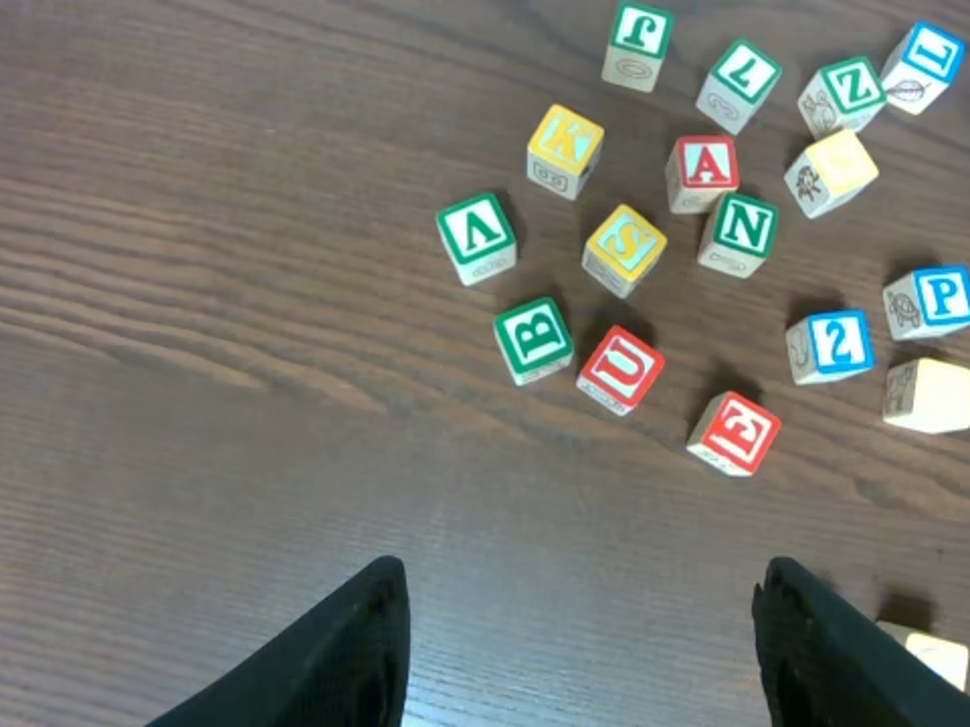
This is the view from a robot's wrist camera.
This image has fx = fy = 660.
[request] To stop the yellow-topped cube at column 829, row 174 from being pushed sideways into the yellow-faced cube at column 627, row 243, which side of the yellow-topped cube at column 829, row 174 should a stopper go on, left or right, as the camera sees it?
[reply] left
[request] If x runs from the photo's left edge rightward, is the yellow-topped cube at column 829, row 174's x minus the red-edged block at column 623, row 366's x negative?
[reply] no
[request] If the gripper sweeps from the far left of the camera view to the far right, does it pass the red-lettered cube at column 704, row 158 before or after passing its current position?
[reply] after
